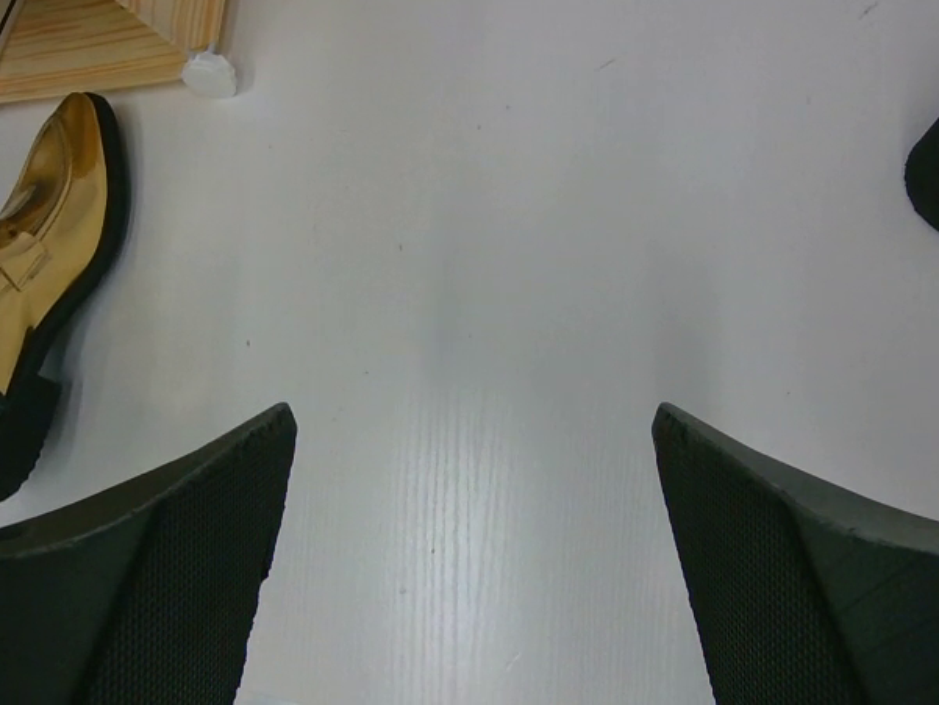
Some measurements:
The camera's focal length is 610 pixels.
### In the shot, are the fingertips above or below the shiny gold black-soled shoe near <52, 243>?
Below

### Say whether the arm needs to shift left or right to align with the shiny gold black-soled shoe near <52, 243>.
left

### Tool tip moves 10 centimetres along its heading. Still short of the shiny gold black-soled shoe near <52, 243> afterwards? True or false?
True

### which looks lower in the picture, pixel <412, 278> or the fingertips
The fingertips

